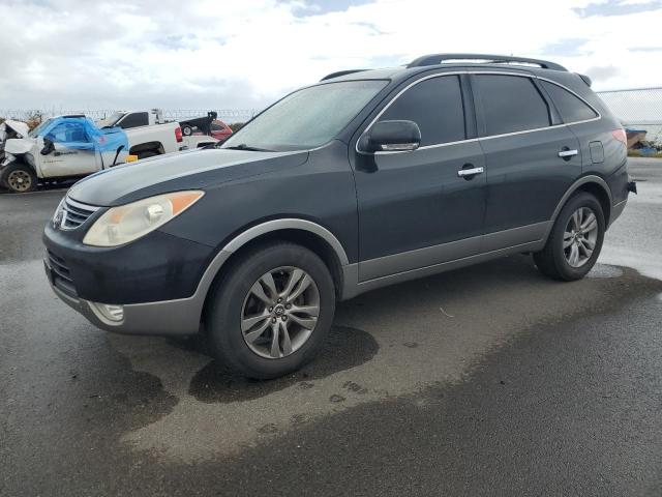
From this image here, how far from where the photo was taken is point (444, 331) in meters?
4.04

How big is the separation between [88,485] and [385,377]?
1.66m

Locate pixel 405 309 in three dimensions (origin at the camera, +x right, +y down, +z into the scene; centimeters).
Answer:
(59, 48, 450)

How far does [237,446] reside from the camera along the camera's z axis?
266 centimetres

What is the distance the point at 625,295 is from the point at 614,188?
99cm

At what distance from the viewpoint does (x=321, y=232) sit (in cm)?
332

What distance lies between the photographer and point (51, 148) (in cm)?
1223

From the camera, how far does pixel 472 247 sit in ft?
13.7

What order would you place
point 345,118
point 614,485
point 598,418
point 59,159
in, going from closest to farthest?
point 614,485 < point 598,418 < point 345,118 < point 59,159

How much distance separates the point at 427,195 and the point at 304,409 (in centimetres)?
164

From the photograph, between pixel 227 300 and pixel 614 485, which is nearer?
pixel 614 485

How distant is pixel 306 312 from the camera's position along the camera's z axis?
3.33 m

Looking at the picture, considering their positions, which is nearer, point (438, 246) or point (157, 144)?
point (438, 246)

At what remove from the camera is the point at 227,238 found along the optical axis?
3004mm

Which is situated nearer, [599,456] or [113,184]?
[599,456]

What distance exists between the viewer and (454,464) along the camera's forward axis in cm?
252

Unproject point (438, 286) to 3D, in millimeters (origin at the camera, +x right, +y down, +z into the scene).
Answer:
(945, 333, 5039)

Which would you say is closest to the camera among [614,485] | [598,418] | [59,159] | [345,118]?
[614,485]

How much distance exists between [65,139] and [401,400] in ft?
38.0

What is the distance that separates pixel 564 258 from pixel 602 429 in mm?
2373

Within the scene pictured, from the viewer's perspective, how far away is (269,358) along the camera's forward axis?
324 centimetres

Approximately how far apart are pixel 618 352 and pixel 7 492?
3443 mm

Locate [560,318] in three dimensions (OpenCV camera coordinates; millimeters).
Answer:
(1711, 521, 4262)
